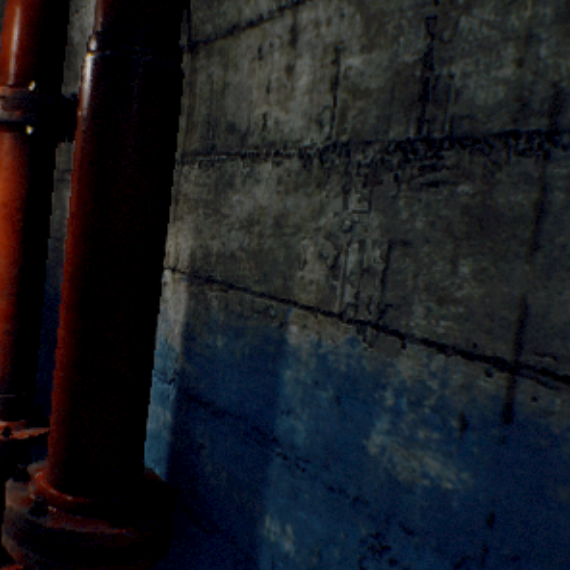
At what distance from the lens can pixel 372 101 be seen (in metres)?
1.25

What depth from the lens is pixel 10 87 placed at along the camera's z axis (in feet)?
8.05

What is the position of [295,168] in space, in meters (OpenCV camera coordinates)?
(0.01, -0.27, 1.43)

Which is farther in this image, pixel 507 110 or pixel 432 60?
pixel 432 60

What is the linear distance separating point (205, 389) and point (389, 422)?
66cm

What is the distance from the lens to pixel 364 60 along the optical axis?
49.8 inches

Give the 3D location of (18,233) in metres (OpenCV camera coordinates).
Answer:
(-1.17, -0.23, 2.53)

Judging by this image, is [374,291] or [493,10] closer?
[493,10]

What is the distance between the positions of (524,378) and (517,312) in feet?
0.32

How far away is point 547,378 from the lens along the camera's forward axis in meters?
0.96

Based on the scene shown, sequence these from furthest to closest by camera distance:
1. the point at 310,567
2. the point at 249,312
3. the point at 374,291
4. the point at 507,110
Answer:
the point at 249,312, the point at 310,567, the point at 374,291, the point at 507,110

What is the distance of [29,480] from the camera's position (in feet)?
5.54

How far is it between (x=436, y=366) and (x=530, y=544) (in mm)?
291

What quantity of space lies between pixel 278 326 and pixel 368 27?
65cm

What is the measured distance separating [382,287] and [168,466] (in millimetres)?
990

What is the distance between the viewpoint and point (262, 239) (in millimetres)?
1514

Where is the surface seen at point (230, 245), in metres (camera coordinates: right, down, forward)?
(-0.15, -0.10, 1.63)

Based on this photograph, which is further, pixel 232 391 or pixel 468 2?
pixel 232 391

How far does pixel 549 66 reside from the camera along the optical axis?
0.98 meters

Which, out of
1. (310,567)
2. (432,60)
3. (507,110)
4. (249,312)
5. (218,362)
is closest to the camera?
(507,110)

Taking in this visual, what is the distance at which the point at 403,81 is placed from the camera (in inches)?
46.9

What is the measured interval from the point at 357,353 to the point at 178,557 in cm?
95

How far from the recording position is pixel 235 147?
163 centimetres
